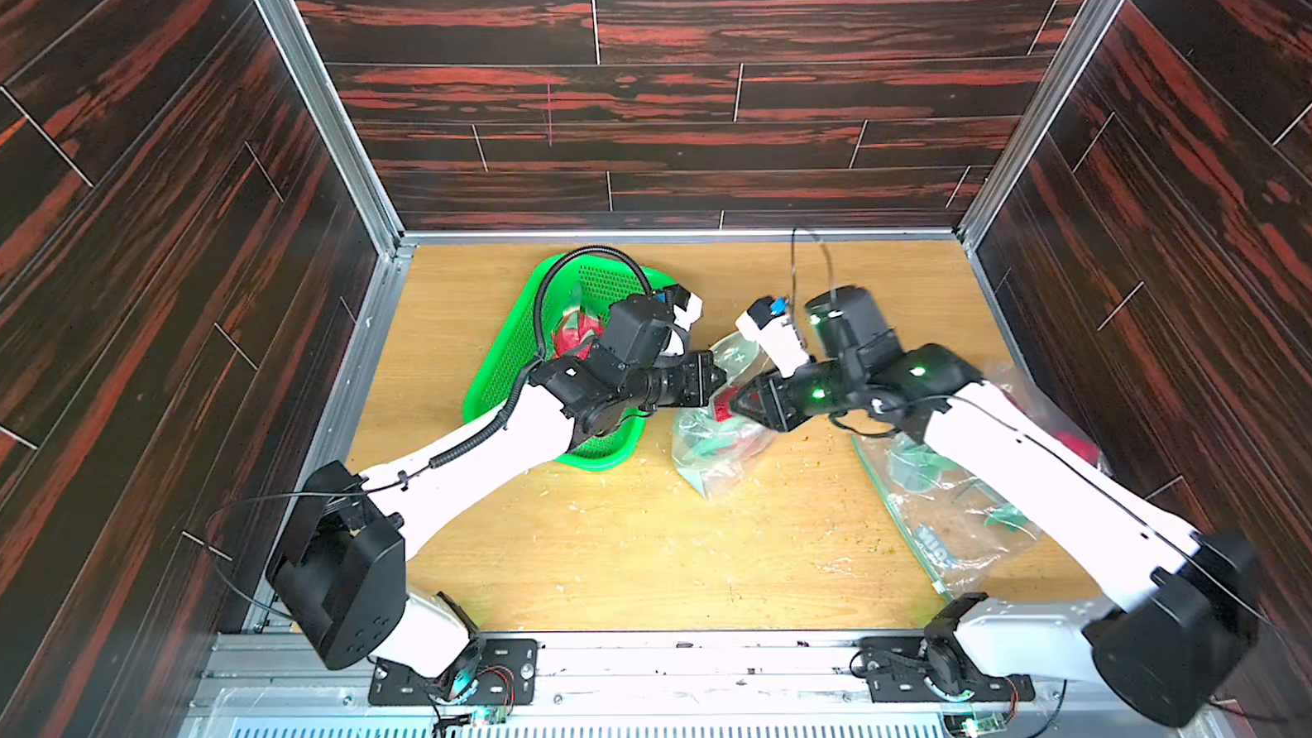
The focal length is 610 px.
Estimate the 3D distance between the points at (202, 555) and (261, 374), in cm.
24.1
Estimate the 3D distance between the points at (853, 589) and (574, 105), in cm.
83.9
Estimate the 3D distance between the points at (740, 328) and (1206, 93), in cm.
62.3
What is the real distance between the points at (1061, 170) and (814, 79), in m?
0.43
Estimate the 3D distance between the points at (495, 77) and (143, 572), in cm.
78.8
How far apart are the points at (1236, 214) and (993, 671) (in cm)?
57.3
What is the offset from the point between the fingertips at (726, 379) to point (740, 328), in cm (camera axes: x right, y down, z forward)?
0.7, -7.0, -7.4
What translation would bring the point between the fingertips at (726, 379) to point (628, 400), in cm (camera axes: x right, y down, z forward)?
-12.2, -0.2, -17.1
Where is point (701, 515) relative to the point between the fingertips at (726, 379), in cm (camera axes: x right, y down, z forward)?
-2.4, 21.0, 9.5
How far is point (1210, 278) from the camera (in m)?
0.72
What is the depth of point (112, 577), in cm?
62.9
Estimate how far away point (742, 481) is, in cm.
91.0
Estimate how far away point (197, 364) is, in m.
0.74
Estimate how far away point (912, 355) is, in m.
0.57
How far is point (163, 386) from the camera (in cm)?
69.4
